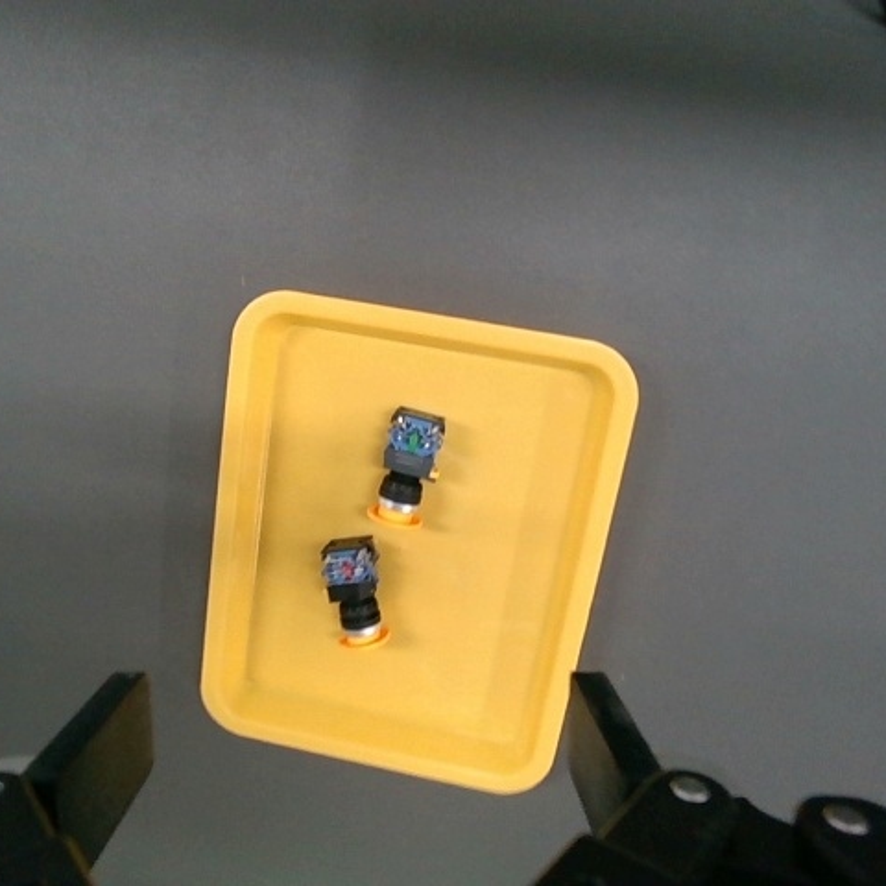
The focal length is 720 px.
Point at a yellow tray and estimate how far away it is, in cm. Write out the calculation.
Position in the image: (484, 598)
Endpoints: (218, 507), (594, 576)
Apparent size = √((594 − 218)² + (576 − 507)²) = 382 px
Actual size ≈ 26.1 cm
Depth = focal length × actual size / apparent size = 720 × 26.1 / 382 = 49.2 cm
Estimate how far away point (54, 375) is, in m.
0.534
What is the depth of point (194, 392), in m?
0.520
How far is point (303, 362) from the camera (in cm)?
50.0
